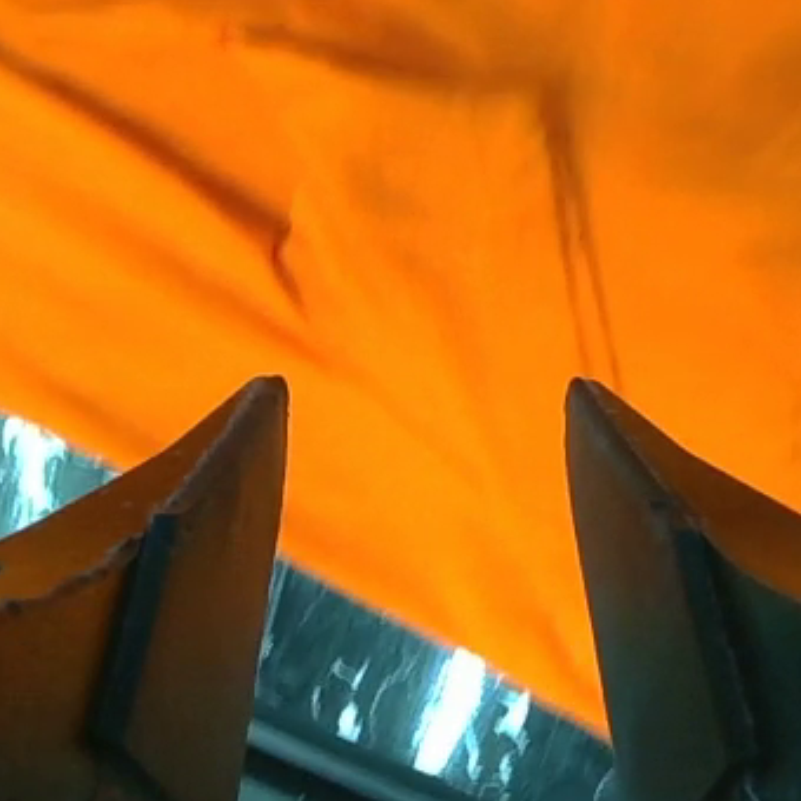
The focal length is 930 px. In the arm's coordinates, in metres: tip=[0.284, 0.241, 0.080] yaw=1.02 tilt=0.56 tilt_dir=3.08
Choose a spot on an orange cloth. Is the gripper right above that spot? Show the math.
Orange cloth: pixel (144, 55)
Going straight down, the gripper lands at: (499, 275)
Offset right in the image ≈ -0.084 m
Offset up in the image ≈ 0.043 m
Image right, in the arm's axes = (cos(yaw), sin(yaw)) = (cos(1.02), sin(1.02)) = (0.523, 0.852)
Image up, in the arm's axes = (-sin(yaw), cos(yaw)) = (-0.852, 0.523)
Move = offset right * image right + offset up * image up = -0.084 * (0.523, 0.852) + 0.043 * (-0.852, 0.523) = (-0.081, -0.049) m
New position = tip + move = (0.284, 0.241) + (-0.081, -0.049) = (0.203, 0.192) m
Distance to move = sqrt((-0.081)^2 + (-0.049)^2) = 0.095 m
Lined up (within 0.02 m)? 0.095 >= 0.02, so no
